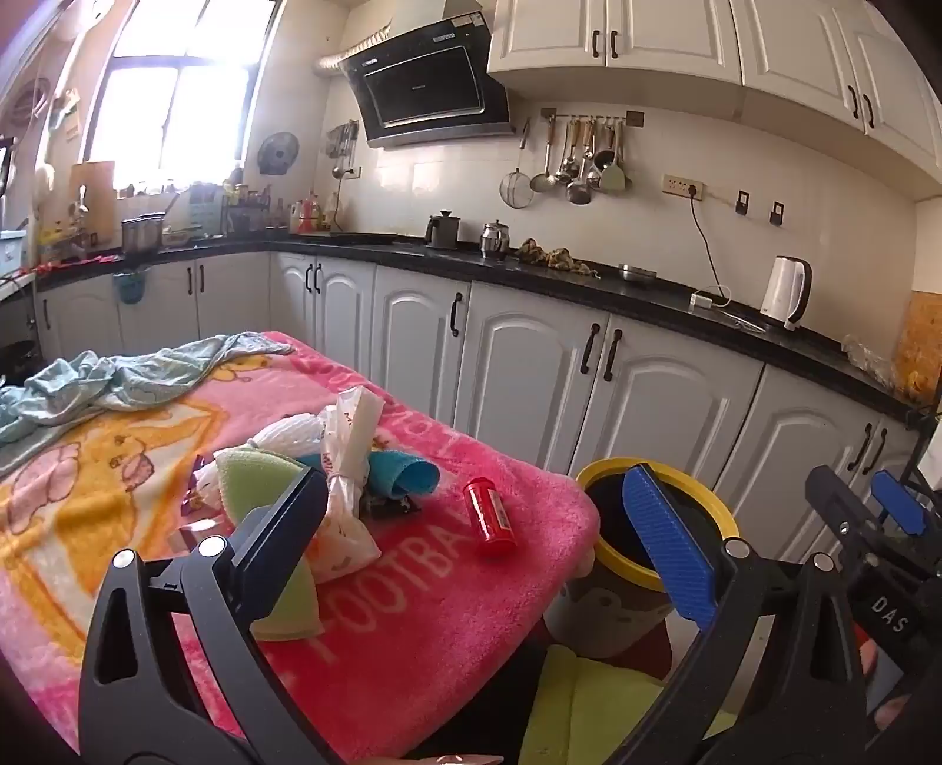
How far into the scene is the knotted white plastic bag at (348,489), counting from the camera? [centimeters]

About 27.7 cm.

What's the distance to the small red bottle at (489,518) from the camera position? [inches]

About 12.2 in.

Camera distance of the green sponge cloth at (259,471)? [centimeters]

About 20.0 cm.

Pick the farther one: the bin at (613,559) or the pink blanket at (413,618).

The bin.

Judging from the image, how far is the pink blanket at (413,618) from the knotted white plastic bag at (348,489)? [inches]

About 4.6 in.

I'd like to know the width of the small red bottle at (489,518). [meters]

About 0.033 m.

